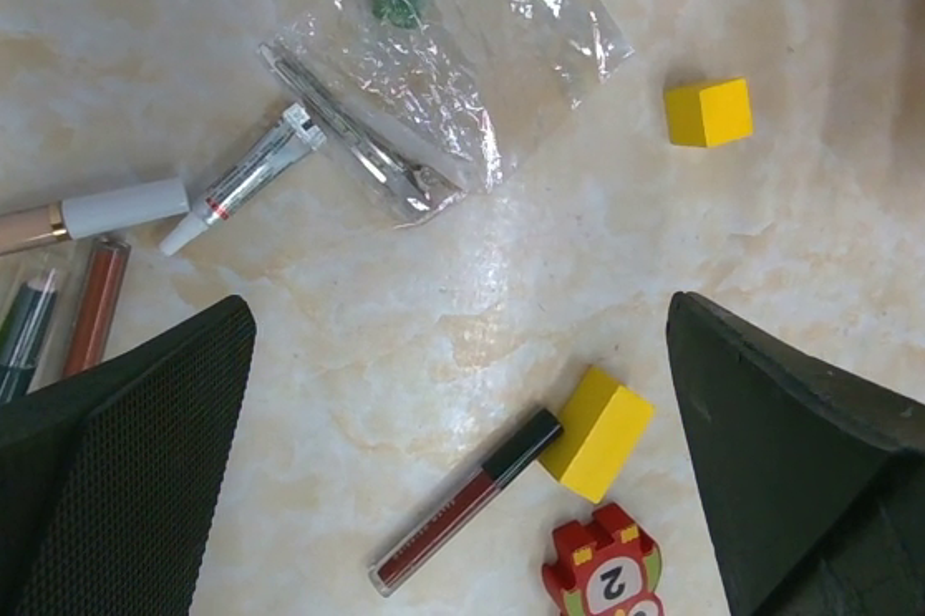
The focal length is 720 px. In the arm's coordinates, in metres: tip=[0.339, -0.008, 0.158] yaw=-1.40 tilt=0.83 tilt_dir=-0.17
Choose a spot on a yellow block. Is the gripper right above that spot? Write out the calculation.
Yellow block: pixel (605, 416)
Spot straight below the gripper: (337, 235)
Gap right in the image ≈ 0.110 m
Gap up in the image ≈ -0.080 m
Image right, in the arm's axes = (cos(yaw), sin(yaw)) = (cos(-1.40), sin(-1.40)) = (0.170, -0.985)
Image up, in the arm's axes = (-sin(yaw), cos(yaw)) = (0.985, 0.170)
Move = gap right × image right + gap up × image up = 0.110 × (0.170, -0.985) + (-0.080) × (0.985, 0.170) = (-0.060, -0.122) m
Goal = tip + move = (0.339, -0.008) + (-0.060, -0.122) = (0.279, -0.130) m
Distance to move = √((-0.060)² + (-0.122)²) = 0.136 m
Lined up (within 0.02 m)? 0.136 ≥ 0.02, so no
